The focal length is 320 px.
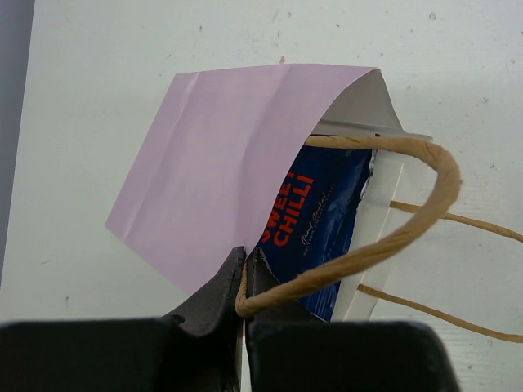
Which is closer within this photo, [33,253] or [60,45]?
[33,253]

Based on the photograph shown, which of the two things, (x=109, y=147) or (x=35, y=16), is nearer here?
(x=109, y=147)

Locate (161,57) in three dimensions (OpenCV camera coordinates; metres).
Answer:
(-0.121, -0.162, 0.362)

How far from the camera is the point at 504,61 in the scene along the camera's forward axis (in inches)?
12.51

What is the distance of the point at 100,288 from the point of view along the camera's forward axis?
0.34 meters

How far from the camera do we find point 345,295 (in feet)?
1.00

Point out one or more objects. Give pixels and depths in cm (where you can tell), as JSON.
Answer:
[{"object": "dark blue packet", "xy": [315, 221]}, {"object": "bag", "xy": [212, 164], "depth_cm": 22.1}]

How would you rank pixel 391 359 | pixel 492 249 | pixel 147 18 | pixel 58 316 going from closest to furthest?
pixel 391 359 → pixel 492 249 → pixel 58 316 → pixel 147 18

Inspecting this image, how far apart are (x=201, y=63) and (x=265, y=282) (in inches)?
12.58

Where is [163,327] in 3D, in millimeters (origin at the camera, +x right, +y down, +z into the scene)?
(-11, 14, 34)

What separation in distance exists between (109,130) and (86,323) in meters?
0.37

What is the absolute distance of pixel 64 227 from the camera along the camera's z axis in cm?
34.9

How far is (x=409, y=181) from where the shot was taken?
1.017 ft

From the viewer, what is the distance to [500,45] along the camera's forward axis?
32.0 cm

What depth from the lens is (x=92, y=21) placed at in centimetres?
37.9

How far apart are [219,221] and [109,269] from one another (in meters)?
0.21

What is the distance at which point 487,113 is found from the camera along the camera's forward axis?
1.028ft

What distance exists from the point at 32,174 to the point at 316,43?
1.159 ft
